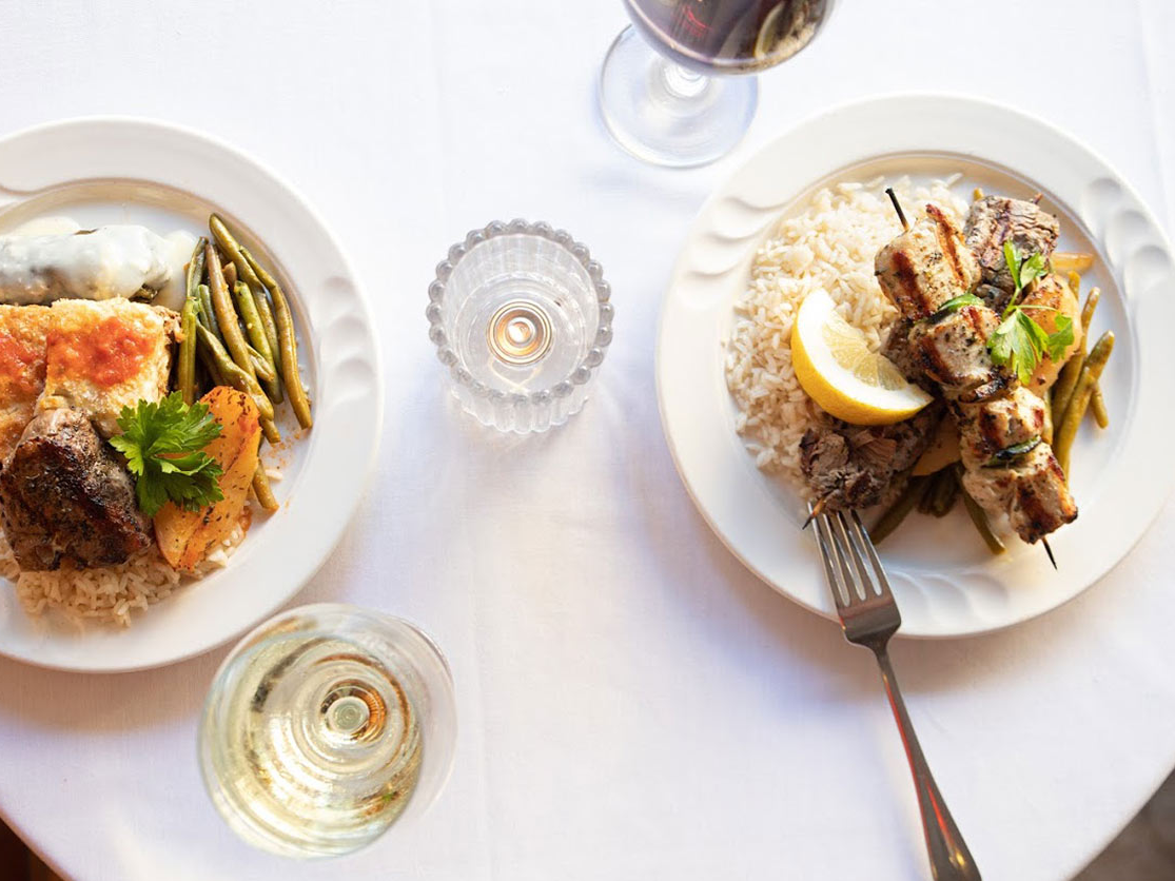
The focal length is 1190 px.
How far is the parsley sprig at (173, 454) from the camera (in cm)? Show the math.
Edge pixels: (178, 391), (179, 507)
Actual span ≈ 5.2 cm
Apparent span = √((179 - 178)² + (507 - 391)²) = 116 px
Depth = focal length × actual span / apparent span = 1190 × 5.2 / 116 = 53.3 cm
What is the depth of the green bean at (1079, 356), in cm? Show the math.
Edge pixels: (1100, 290), (1052, 418)
Actual span ≈ 6.5 cm
Apparent span = √((1100 - 1052)² + (418 - 290)²) = 137 px
Depth = focal length × actual span / apparent span = 1190 × 6.5 / 137 = 56.5 cm
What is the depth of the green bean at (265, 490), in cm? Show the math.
Edge pixels: (259, 460), (276, 511)
Actual span ≈ 2.5 cm
Apparent span = √((276 - 259)² + (511 - 460)²) = 54 px
Depth = focal length × actual span / apparent span = 1190 × 2.5 / 54 = 55.1 cm
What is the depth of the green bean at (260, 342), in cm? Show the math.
Edge pixels: (243, 281), (277, 403)
Actual span ≈ 6.0 cm
Apparent span = √((277 - 243)² + (403 - 281)²) = 127 px
Depth = focal length × actual span / apparent span = 1190 × 6.0 / 127 = 56.2 cm
